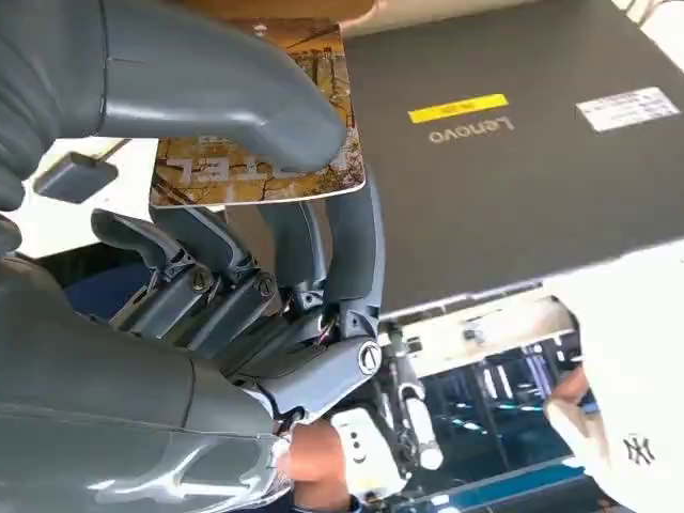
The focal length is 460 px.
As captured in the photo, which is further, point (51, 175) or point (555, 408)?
point (555, 408)

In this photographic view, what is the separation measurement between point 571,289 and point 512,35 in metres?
0.904

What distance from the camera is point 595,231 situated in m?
0.280

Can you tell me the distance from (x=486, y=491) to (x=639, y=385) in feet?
14.909

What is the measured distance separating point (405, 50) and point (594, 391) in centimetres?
102.6

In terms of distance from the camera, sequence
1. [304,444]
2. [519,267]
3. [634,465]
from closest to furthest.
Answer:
[519,267] → [304,444] → [634,465]

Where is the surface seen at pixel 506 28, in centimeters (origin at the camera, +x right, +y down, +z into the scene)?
(13.7, -19.0, 38.5)

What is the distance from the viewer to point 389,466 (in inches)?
73.49

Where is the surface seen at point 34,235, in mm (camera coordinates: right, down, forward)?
(-374, -25, 556)

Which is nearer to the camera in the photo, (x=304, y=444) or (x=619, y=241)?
(x=619, y=241)

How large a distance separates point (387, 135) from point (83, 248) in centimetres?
52.2

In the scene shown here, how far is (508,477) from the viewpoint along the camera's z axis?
4944 millimetres

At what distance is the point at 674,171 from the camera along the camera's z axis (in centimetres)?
30.1

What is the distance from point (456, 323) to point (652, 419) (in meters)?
1.885

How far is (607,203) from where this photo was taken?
0.952ft

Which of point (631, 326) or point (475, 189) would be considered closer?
point (475, 189)

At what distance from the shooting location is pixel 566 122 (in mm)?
327

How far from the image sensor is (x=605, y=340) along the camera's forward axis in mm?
1066

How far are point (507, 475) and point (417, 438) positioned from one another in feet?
12.032

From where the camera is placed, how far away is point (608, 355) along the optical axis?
1.063 m

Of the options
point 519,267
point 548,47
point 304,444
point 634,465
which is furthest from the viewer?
point 634,465

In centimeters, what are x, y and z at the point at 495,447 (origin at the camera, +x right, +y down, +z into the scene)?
(167.5, 208.9, 503.1)

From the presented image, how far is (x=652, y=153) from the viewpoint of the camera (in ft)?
1.016
